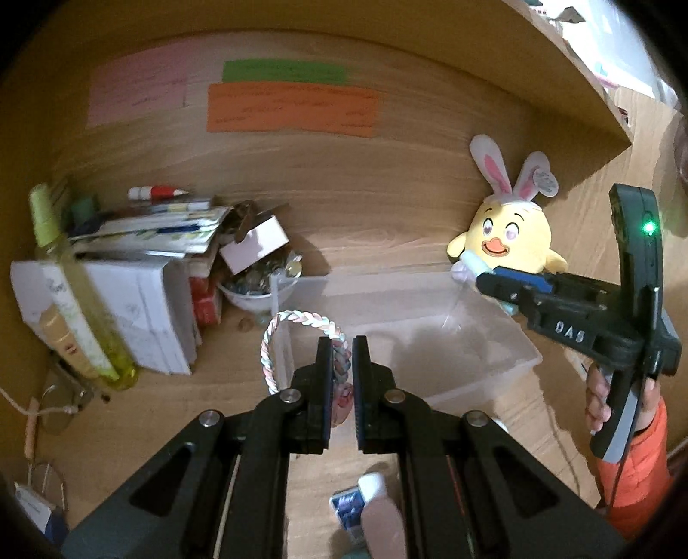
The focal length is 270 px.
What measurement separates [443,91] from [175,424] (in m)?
0.517

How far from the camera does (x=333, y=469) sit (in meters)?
0.183

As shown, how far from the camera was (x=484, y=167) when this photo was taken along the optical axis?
1.182ft

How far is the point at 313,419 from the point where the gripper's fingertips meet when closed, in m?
0.059

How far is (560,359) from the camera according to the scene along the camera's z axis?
30.2 cm

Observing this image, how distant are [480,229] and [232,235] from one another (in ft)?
1.182

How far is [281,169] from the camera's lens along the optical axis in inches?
12.02

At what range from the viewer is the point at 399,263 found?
1.479ft

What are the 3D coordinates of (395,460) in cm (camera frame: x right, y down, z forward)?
(4.7, 16.4, 19.3)

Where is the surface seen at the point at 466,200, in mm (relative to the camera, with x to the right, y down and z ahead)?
(217, -137, 415)

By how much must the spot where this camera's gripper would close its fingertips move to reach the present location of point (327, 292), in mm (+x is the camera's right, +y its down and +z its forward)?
(-17, -19, 156)

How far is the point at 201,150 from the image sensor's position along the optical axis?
0.842ft

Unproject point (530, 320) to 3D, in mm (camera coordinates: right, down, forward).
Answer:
(114, 25, 130)

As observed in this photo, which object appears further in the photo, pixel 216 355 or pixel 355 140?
pixel 355 140

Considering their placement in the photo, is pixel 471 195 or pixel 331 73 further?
pixel 471 195

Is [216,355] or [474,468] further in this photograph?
[216,355]

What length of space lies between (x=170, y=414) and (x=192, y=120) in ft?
1.049

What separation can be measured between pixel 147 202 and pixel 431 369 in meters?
0.397

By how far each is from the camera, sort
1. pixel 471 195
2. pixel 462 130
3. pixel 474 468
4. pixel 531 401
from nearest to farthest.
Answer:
pixel 474 468 < pixel 531 401 < pixel 462 130 < pixel 471 195

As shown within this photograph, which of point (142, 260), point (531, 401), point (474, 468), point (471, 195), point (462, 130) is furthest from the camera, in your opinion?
point (471, 195)

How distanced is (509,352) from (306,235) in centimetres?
30.8

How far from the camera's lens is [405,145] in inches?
13.02

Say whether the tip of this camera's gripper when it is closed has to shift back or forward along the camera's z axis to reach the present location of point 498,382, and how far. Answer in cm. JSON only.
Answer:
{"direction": "forward", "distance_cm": 7.0}

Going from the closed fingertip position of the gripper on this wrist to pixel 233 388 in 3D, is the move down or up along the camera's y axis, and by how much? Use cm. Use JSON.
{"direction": "down", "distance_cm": 7.6}

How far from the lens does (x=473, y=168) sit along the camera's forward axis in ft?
1.245

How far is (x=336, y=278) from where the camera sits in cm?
27.8

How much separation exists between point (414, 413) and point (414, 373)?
0.739 ft
